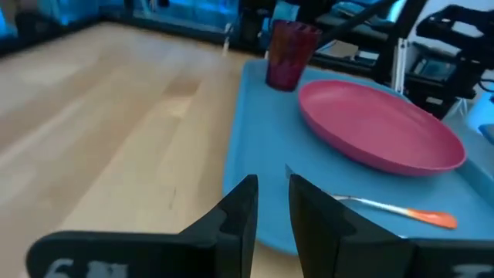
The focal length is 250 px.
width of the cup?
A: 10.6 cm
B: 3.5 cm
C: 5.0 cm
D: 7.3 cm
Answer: D
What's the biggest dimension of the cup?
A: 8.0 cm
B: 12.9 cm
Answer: B
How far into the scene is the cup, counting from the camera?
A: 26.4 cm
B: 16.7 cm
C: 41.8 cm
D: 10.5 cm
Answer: C
